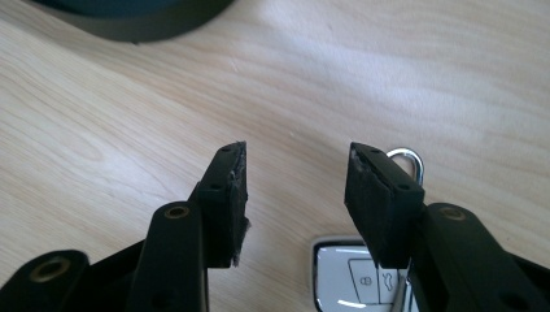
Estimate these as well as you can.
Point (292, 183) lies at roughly 16 cm from the camera.
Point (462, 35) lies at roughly 15 cm from the camera.
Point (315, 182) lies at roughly 16 cm from the camera.
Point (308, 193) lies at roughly 16 cm from the camera.
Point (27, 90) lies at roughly 16 cm from the camera.
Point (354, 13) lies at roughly 16 cm from the camera.
